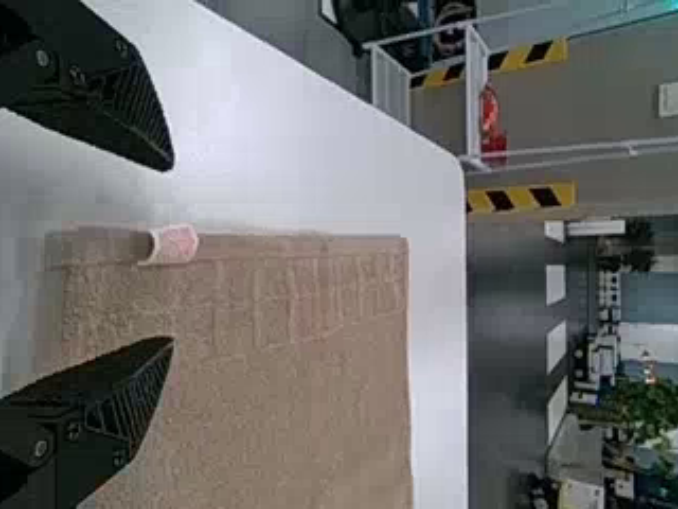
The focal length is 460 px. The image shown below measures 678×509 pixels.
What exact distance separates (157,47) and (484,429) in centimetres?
389.8

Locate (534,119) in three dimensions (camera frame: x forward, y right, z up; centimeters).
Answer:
(197.3, 84.8, 58.4)

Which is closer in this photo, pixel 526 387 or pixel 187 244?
pixel 187 244

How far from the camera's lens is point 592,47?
1861 millimetres

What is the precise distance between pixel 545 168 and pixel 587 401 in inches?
293.61

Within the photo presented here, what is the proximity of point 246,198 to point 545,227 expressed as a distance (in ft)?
21.813

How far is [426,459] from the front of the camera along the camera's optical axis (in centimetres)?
50.1

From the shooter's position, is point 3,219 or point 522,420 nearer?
point 3,219

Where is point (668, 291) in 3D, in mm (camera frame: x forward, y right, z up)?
(12271, 8914, -1006)

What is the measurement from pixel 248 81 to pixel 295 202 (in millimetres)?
84

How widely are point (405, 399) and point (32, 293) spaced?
1.098 feet

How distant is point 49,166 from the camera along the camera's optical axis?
0.633 ft

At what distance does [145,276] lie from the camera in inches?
8.66

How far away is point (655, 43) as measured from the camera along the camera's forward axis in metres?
1.742

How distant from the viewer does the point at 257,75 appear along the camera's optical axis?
0.296 m

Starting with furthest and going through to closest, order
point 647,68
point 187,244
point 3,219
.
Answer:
point 647,68, point 187,244, point 3,219

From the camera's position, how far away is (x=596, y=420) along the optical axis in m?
7.509

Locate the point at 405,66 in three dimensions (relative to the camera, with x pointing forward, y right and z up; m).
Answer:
(2.310, 0.337, 0.950)

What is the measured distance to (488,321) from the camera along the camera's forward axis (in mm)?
3816

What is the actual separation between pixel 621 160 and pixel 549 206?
0.320 m

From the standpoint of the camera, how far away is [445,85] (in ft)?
7.182

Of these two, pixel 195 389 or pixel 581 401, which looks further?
pixel 581 401

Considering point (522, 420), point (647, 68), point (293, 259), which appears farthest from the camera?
point (522, 420)
